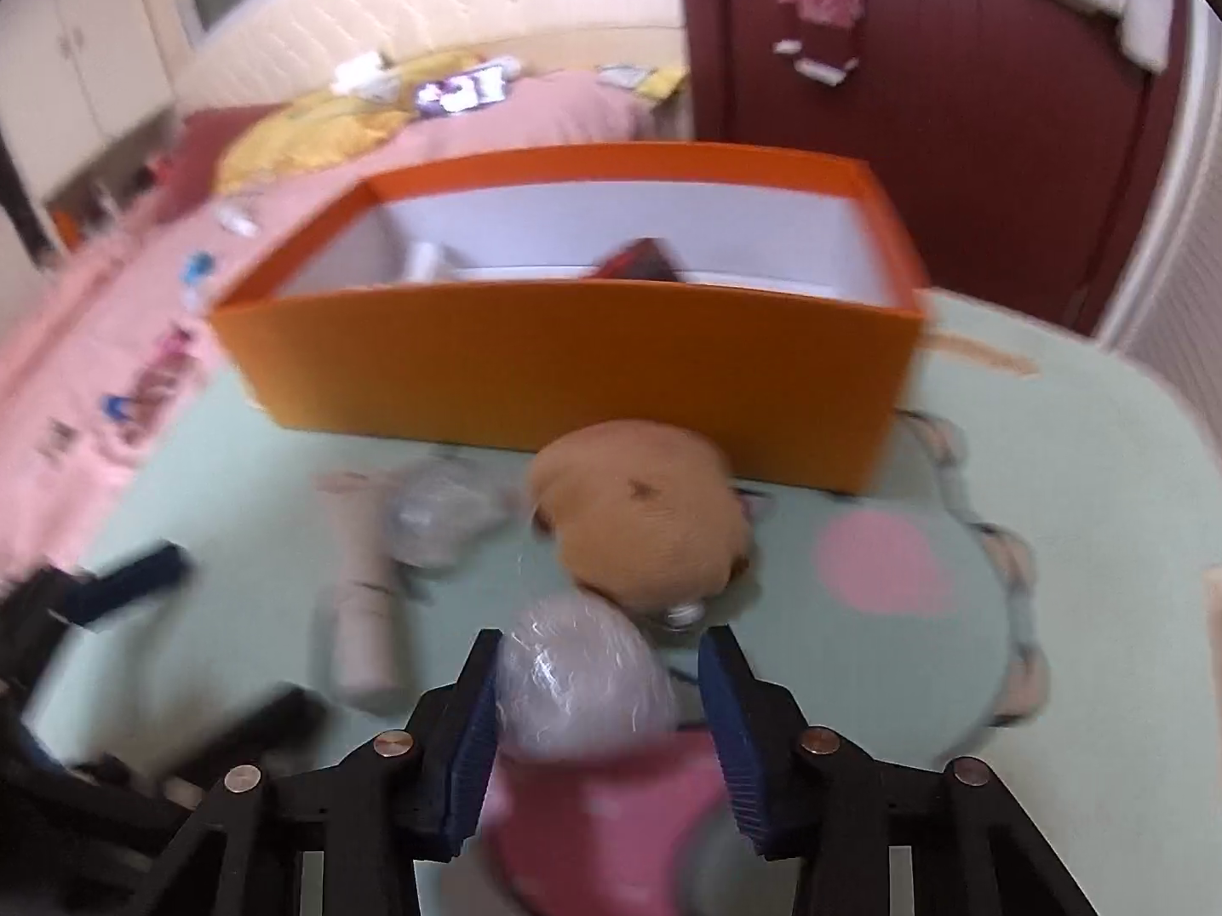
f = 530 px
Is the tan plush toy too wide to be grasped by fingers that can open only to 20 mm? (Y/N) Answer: Y
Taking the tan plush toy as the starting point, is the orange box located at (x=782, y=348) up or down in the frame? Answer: up
